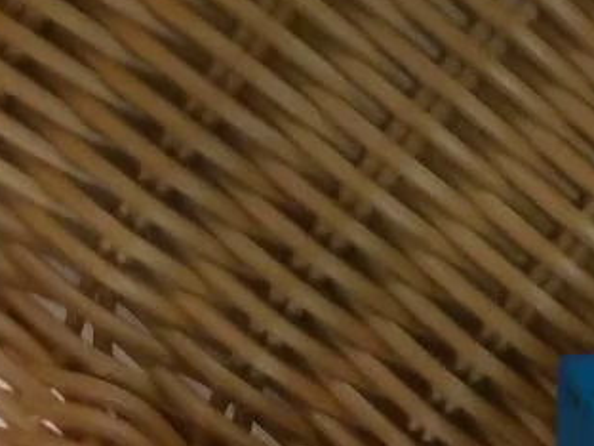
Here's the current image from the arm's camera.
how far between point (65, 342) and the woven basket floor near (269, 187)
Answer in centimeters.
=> 3.4
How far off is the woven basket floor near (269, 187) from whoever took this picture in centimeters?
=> 15.6
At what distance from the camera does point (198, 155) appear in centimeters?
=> 15.7
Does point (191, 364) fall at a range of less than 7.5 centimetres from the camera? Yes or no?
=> no
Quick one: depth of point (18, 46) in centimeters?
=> 15.8
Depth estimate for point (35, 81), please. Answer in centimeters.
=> 16.0
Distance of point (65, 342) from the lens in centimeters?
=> 16.0
